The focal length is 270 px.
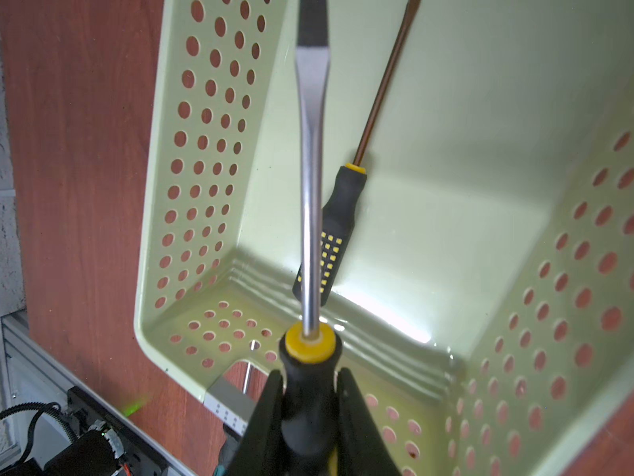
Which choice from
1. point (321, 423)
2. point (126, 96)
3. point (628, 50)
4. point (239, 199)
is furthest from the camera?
point (126, 96)

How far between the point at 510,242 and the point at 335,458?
149 millimetres

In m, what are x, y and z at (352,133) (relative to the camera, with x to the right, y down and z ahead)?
(0.024, -0.066, 0.179)

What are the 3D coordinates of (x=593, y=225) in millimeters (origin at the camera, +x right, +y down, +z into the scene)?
(115, -5, 114)

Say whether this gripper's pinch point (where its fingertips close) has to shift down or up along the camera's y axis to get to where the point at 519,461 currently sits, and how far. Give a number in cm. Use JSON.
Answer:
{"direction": "down", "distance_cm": 3.1}

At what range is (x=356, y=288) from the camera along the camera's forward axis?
0.650ft

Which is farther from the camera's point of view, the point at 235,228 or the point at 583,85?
the point at 235,228

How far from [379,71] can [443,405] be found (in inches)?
8.14

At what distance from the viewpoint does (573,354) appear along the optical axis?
10.0 centimetres

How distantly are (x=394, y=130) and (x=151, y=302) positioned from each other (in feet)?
0.630

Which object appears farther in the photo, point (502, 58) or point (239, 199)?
point (239, 199)

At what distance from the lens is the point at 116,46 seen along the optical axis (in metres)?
0.253

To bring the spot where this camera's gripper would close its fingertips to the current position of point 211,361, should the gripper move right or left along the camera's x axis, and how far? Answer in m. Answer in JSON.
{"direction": "left", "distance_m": 0.067}

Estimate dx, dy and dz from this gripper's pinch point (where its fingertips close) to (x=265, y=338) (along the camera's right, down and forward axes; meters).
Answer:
(-0.037, 0.025, 0.113)

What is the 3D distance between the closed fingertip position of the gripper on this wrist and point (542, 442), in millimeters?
86

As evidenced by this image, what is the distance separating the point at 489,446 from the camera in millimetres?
123

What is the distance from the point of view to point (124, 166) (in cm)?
27.9

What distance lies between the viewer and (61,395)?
0.433 m

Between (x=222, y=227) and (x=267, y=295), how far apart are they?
0.066m

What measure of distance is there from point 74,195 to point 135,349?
0.194m

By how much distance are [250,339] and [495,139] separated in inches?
7.93

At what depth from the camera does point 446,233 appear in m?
0.168

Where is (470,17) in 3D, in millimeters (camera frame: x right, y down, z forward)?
(83, -111, 144)

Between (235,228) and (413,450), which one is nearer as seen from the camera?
(413,450)

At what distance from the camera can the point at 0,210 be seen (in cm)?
43.6

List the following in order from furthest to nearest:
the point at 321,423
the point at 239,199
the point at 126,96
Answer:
the point at 126,96, the point at 239,199, the point at 321,423

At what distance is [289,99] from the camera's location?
0.632 ft
